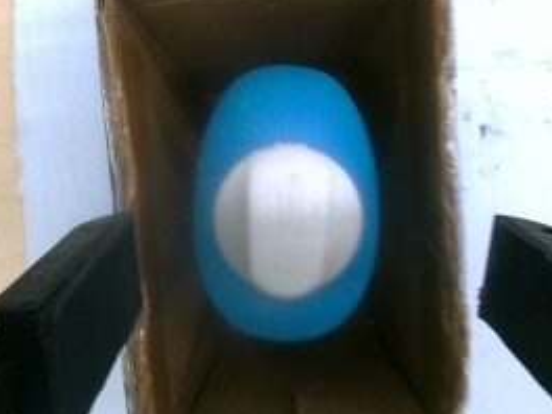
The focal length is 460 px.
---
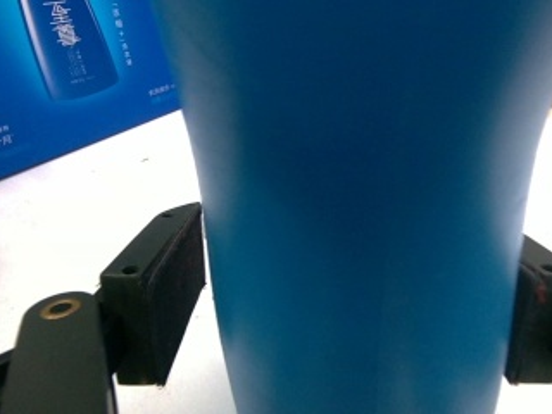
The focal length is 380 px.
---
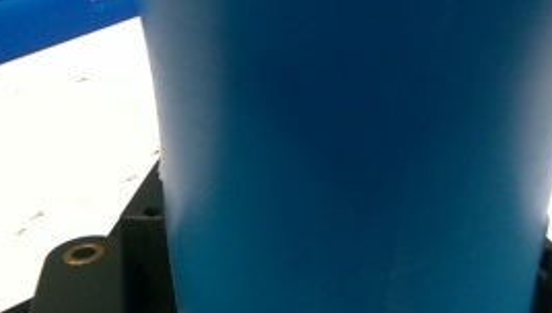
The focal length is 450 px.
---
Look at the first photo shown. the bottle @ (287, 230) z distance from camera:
3.8 inches
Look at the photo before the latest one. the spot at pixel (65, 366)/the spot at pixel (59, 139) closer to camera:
the spot at pixel (65, 366)
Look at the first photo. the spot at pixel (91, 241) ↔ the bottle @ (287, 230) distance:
1.5 inches
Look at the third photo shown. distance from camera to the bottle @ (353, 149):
1.9 inches
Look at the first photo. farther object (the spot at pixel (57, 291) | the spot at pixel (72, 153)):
the spot at pixel (72, 153)
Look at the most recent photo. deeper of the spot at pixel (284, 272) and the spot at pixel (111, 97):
the spot at pixel (111, 97)
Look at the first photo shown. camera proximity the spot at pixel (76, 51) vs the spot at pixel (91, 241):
the spot at pixel (91, 241)
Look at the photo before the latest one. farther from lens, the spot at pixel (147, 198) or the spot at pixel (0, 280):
the spot at pixel (147, 198)
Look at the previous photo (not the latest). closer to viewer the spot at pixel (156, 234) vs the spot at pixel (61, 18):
the spot at pixel (156, 234)
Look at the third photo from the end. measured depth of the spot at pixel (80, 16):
11.9 inches
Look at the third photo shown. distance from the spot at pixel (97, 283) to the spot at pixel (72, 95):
10.2 inches
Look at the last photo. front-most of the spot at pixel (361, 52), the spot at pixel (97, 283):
the spot at pixel (361, 52)
